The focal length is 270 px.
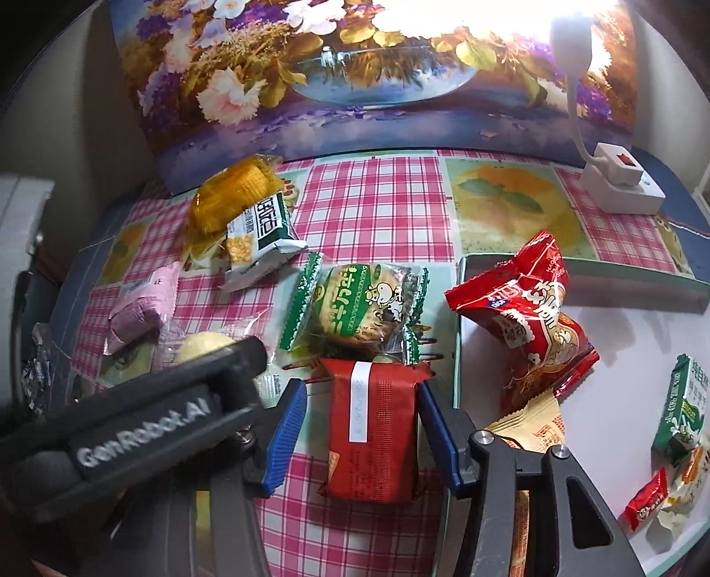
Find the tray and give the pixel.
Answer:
(462, 335)

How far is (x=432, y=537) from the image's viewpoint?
10.5 cm

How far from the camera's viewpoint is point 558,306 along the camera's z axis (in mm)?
95

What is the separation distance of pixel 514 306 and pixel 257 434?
0.365 ft

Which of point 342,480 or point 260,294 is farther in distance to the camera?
point 260,294

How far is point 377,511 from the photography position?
0.118 meters

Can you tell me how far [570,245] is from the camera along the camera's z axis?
0.157 m

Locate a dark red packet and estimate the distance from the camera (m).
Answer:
(373, 426), 0.115 m

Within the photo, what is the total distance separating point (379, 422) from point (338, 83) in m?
0.270

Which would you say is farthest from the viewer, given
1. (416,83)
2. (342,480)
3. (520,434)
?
(416,83)

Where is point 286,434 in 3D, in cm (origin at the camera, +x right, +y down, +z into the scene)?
(-2.6, 4.3, 8.8)

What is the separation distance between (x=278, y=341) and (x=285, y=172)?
18.5cm

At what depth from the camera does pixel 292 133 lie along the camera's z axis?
0.758 ft

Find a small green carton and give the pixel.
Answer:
(684, 409)

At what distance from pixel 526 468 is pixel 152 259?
1.200 feet

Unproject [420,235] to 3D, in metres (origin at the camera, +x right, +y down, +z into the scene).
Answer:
(0.043, -0.055, 0.184)

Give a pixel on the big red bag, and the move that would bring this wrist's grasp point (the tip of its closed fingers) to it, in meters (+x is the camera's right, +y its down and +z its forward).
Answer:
(528, 320), offset (0.068, -0.033, -0.032)

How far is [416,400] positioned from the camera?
11.7 centimetres

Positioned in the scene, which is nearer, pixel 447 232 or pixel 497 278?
pixel 497 278

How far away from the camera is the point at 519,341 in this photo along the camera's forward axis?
10.0 centimetres

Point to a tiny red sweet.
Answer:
(646,502)

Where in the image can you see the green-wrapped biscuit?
(360,311)

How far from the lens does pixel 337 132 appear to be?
227 mm
